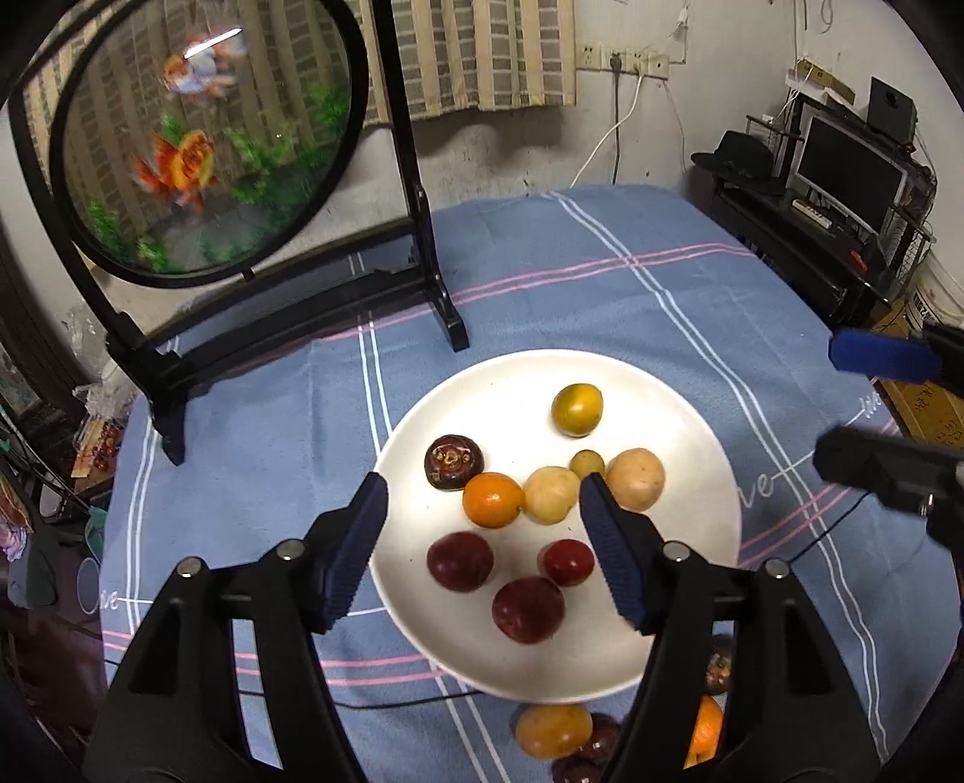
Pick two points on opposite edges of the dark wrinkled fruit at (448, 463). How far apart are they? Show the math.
True size: about 4.2 cm
Opposite edges: (428, 481), (474, 442)
Size in pixels = sqrt((474 - 428)^2 + (481 - 442)^2) = 60 px
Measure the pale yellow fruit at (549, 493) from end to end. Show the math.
True size: about 4.0 cm
Opposite edges: (531, 519), (568, 468)
Size in pixels = sqrt((568 - 531)^2 + (519 - 468)^2) = 63 px
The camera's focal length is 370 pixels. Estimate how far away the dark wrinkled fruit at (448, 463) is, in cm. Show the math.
Distance = focal length * true size / size in pixels = 370 * 4.2 / 60 = 25.9 cm
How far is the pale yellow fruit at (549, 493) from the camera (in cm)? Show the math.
Distance = focal length * true size / size in pixels = 370 * 4.0 / 63 = 23.5 cm
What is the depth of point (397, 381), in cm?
33.5
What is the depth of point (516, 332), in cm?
35.2
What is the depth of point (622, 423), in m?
0.272
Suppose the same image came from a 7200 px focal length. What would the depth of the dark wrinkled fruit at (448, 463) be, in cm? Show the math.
Distance = focal length * true size / size in pixels = 7200 * 4.2 / 60 = 504.0 cm
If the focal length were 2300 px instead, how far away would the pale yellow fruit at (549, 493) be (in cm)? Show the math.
Distance = focal length * true size / size in pixels = 2300 * 4.0 / 63 = 146.0 cm
